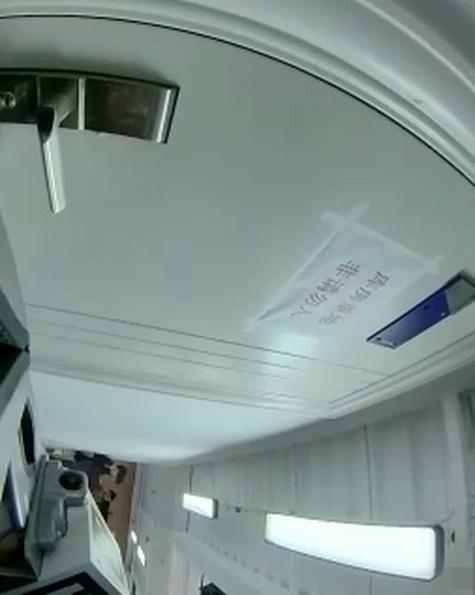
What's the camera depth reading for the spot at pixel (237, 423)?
1.51m
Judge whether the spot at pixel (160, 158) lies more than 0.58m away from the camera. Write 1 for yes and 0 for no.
0
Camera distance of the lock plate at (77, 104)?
0.27m
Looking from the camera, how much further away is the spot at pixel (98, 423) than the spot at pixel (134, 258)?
1.15m
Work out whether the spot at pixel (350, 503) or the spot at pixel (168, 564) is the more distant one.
the spot at pixel (168, 564)
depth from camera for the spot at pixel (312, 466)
1.80m
